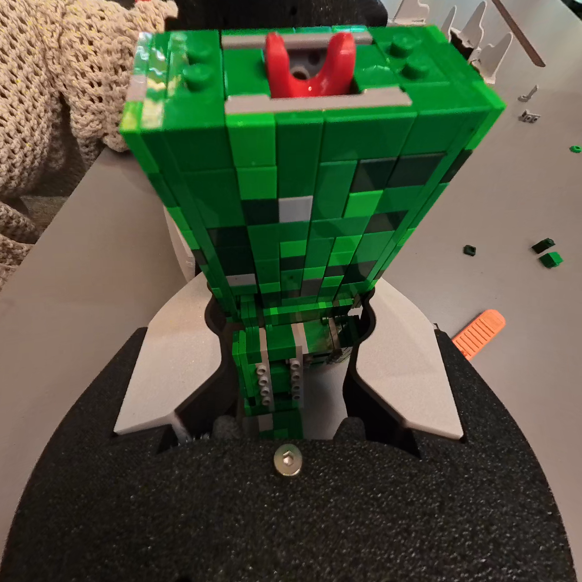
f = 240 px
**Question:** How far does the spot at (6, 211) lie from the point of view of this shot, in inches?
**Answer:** about 8.3 inches

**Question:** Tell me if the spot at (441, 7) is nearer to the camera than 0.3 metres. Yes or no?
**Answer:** no

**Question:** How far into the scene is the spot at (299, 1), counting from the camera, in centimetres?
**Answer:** about 10.6 centimetres

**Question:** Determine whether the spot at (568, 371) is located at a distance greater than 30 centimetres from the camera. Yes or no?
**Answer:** no

